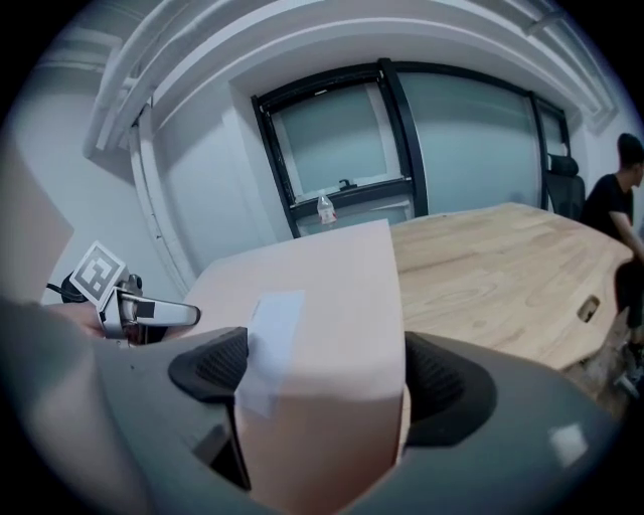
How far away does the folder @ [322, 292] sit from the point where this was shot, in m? Somewhere near 0.096 m.
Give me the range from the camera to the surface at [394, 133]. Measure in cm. 79.6 cm from the camera.
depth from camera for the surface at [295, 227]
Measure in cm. Depth: 110.9 cm.
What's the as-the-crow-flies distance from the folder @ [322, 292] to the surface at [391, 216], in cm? Close to 113.3 cm.
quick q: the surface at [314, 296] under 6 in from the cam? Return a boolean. True
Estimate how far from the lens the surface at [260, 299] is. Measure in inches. I'd estimate 4.3 in.
